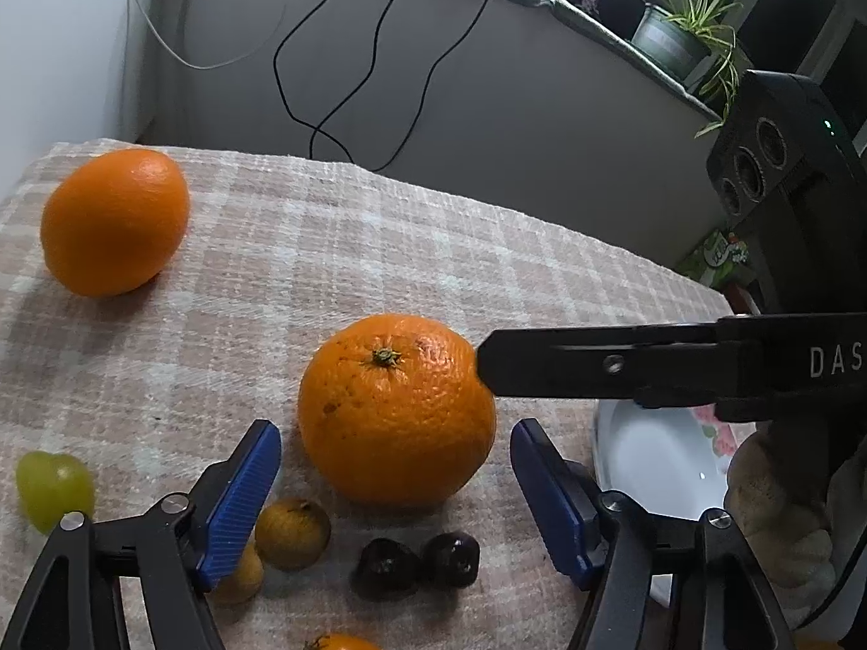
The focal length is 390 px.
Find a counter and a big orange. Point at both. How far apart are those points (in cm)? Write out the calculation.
Counter: pixel (341, 256), depth: about 21.9 cm
Big orange: pixel (396, 408), depth: about 11.4 cm
Difference in the image plane: about 7.1 cm
Depth difference = 21.9 - 11.4 = 10.5 cm
Distance = sqrt(difference in the image plane^2 + depth difference^2) = sqrt(7.1^2 + 10.5^2) = 12.7 cm
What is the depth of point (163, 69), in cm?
37.6
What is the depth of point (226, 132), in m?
0.469
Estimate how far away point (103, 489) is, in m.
0.110
